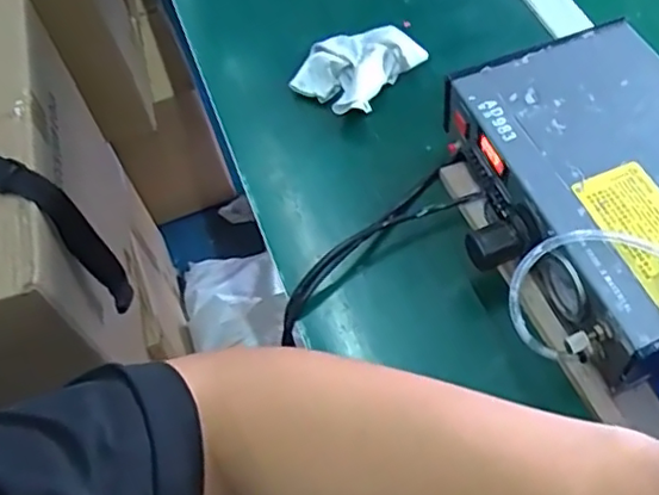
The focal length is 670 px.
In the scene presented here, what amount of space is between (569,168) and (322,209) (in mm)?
184

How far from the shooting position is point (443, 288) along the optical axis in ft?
1.510

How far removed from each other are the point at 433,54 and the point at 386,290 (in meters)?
0.228

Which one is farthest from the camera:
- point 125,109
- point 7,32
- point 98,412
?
point 125,109

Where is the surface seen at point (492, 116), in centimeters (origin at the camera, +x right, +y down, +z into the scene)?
(11.2, -8.9, 44.0)

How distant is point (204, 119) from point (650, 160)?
0.869 meters

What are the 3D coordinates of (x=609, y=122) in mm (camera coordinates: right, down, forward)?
(190, -85, 427)

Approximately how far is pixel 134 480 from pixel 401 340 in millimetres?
191

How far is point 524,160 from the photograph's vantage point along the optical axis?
0.417 metres

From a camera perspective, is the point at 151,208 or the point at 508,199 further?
the point at 151,208

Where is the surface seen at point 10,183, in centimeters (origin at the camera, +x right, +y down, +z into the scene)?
(-27.1, -5.7, 62.7)

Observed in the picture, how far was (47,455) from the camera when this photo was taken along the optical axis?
1.018ft

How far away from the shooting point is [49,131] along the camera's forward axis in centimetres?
72.3

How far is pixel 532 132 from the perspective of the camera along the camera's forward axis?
1.415 feet

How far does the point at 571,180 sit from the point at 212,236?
1057 millimetres

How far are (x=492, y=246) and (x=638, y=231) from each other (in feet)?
0.292

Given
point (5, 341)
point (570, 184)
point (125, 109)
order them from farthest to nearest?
point (125, 109) > point (5, 341) > point (570, 184)

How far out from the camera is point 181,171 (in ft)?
4.115

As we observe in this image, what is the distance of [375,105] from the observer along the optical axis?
1.779 feet

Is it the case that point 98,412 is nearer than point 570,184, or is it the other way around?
point 98,412

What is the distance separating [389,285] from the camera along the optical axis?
0.469 m

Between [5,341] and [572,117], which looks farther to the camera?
[5,341]

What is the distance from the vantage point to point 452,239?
478mm
